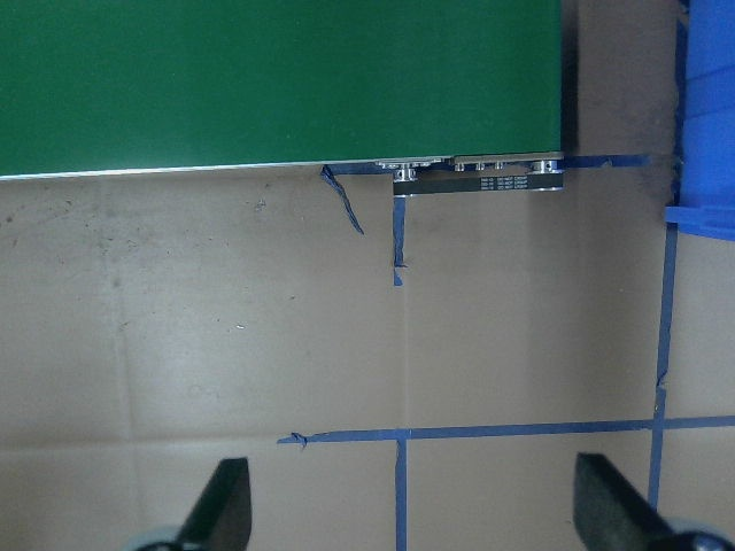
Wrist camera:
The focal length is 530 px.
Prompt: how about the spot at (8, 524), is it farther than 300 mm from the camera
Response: Yes.

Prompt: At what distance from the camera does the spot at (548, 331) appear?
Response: 47.6 cm.

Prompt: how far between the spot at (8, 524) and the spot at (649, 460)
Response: 60.0 cm.

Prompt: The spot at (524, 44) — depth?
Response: 37.1 cm.

